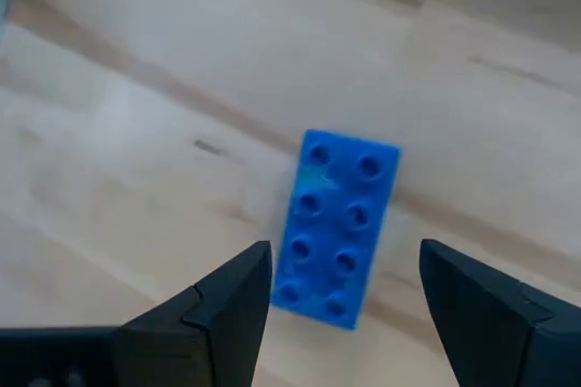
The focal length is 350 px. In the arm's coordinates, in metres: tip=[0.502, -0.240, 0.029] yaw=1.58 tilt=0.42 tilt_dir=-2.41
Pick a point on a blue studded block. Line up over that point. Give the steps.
Blue studded block: pixel (335, 228)
Spot straight below the gripper: (354, 249)
Gap right in the picture ≈ -0.007 m
Gap up in the picture ≈ 0.006 m
Picture right, in the arm's axes = (cos(yaw), sin(yaw)) = (cos(1.58), sin(1.58)) = (-0.009, 1.000)
Picture up, in the arm's axes = (-sin(yaw), cos(yaw)) = (-1.000, -0.009)
Move = gap right × picture right + gap up × picture up = -0.007 × (-0.009, 1.000) + 0.006 × (-1.000, -0.009) = (-0.006, -0.007) m
Goal = tip + move = (0.502, -0.240) + (-0.006, -0.007) = (0.496, -0.247) m
Distance to move = √((-0.006)² + (-0.007)²) = 0.009 m
Lined up to begin with (within 0.02 m)? 0.009 < 0.02, so yes
